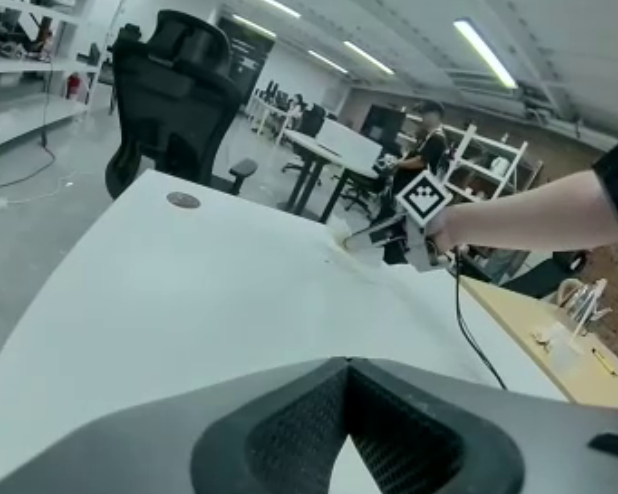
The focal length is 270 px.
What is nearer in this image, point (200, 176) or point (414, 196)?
point (414, 196)

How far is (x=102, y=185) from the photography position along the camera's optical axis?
1948 mm

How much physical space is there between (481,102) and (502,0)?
7.963 feet

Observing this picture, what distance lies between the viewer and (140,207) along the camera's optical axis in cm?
38.1

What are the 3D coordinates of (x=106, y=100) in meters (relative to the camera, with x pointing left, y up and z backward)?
(3.460, 2.366, -3.737)

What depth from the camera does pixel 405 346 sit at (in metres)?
0.369

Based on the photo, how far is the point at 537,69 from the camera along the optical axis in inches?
81.80

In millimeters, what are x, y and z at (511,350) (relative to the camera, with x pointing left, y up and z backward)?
(-426, -231, -479)

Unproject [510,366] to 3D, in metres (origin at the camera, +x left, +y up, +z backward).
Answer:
(-0.375, -0.237, -0.422)

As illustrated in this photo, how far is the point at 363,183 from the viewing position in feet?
11.968

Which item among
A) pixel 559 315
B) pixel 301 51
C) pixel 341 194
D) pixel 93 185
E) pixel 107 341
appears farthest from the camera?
pixel 301 51

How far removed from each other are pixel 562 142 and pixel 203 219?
14.963 feet

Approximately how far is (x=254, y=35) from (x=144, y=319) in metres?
6.483

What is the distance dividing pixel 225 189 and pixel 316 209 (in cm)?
201.5

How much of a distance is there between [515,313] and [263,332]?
0.801 meters

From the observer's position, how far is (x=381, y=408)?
87mm

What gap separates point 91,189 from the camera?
184.3 cm

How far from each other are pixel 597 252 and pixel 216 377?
4006mm

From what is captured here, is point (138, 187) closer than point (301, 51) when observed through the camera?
Yes

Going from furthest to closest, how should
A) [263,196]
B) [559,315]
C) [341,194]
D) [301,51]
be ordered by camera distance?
[301,51]
[341,194]
[263,196]
[559,315]

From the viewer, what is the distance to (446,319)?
1.605 ft

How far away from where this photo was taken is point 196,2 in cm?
426.5

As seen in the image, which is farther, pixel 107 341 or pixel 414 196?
pixel 414 196
